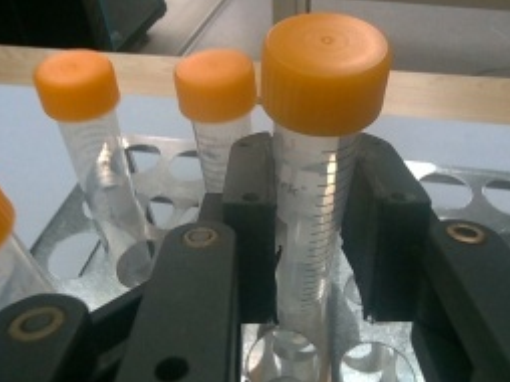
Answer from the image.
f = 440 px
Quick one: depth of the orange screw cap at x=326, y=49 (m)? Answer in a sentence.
The orange screw cap at x=326, y=49 appears at a camera distance of 0.061 metres.
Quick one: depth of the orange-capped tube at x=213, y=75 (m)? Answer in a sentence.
The orange-capped tube at x=213, y=75 appears at a camera distance of 0.111 metres.
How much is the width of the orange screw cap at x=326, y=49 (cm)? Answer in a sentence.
Side to side, the width of the orange screw cap at x=326, y=49 is about 1.8 centimetres.
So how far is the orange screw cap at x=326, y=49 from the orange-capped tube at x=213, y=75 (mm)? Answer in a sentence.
The 3D distance between the orange screw cap at x=326, y=49 and the orange-capped tube at x=213, y=75 comes to 55 millimetres.
